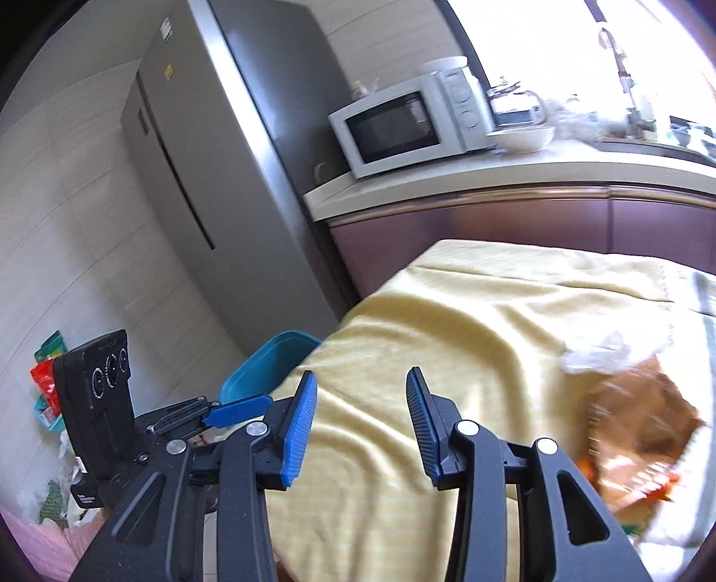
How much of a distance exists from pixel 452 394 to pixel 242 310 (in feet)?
3.82

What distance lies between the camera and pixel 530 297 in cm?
25.9

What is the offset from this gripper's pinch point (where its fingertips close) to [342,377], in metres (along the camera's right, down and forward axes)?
(-0.019, 0.033, 0.151)

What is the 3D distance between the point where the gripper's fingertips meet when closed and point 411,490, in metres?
0.10

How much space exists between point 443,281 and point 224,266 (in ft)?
3.19

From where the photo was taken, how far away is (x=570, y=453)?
0.13 metres

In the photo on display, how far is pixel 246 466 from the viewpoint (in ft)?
0.20

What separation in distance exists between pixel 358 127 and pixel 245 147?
0.35 metres

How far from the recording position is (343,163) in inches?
34.53

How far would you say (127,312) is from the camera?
1021 mm

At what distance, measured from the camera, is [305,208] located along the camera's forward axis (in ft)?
2.47

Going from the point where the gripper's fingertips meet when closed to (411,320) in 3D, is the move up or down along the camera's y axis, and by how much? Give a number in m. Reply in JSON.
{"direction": "up", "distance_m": 0.025}

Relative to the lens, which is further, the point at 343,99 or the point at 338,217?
the point at 343,99

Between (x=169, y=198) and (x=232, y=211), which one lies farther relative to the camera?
(x=169, y=198)

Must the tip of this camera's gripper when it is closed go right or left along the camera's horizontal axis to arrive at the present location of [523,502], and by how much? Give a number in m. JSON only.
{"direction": "right", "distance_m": 0.047}

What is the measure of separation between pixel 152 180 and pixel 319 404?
4.418ft

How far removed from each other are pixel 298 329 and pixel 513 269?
0.86 m

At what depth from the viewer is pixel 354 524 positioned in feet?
0.50

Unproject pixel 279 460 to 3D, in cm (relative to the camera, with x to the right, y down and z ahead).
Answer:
(-2.3, 4.3, 6.8)

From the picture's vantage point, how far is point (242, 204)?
29.09 inches

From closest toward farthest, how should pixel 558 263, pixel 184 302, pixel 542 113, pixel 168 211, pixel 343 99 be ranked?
pixel 558 263 < pixel 542 113 < pixel 343 99 < pixel 168 211 < pixel 184 302

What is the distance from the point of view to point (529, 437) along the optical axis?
0.492ft

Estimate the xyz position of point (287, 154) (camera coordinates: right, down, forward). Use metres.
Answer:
(-0.209, -0.449, 0.681)

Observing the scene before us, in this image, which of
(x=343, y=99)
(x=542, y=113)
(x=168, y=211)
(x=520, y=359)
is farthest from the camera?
(x=168, y=211)

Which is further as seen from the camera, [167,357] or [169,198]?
[167,357]

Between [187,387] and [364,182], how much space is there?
138.9 centimetres

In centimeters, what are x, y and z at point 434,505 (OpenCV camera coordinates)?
(4.9, 12.9, 14.4)
